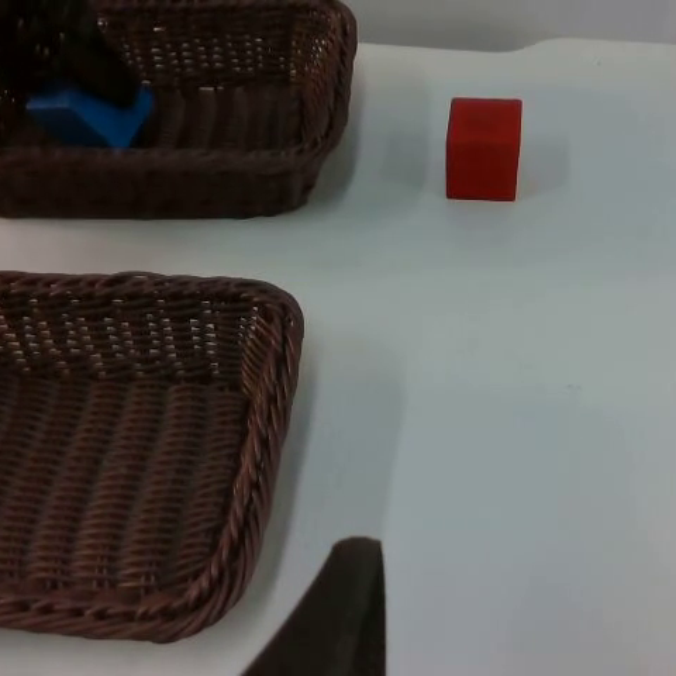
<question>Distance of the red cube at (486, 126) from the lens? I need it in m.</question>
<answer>0.570 m.</answer>
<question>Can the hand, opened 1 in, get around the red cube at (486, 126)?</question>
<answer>No.</answer>
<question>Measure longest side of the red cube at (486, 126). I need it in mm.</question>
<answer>67 mm.</answer>
